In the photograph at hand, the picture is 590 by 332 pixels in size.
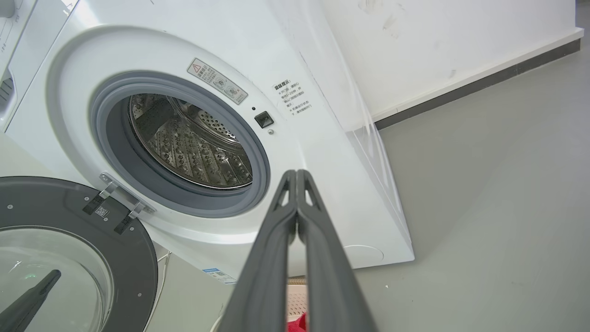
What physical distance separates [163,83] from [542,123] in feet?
2.977

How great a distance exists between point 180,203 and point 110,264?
0.188 metres

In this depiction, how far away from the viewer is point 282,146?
369mm

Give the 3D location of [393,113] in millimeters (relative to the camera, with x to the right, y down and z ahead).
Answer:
(403, -202, 909)

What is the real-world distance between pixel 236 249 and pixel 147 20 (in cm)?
51.3

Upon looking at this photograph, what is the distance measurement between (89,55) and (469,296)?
77.1 centimetres

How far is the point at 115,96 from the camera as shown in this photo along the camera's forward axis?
0.348m

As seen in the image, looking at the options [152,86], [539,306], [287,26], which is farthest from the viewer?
[539,306]

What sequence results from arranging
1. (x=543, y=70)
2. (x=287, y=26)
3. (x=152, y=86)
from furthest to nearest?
(x=543, y=70) → (x=152, y=86) → (x=287, y=26)

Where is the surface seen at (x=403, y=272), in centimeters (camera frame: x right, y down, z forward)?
(26.2, 26.0, 53.3)

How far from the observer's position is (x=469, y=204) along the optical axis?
555 mm

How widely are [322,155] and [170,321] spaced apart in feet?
3.139

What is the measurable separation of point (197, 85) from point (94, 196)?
1.205ft

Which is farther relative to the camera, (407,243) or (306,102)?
(407,243)

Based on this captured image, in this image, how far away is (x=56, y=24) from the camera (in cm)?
27.2

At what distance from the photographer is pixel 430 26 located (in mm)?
700

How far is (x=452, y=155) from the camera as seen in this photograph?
68.5cm

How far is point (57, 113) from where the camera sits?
1.271ft

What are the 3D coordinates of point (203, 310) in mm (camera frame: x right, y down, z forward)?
(-321, 527, 797)

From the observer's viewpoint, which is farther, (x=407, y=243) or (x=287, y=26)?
(x=407, y=243)

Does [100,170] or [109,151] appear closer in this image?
[109,151]

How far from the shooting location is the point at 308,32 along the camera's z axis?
33.7 cm

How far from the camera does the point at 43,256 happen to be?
0.404 meters
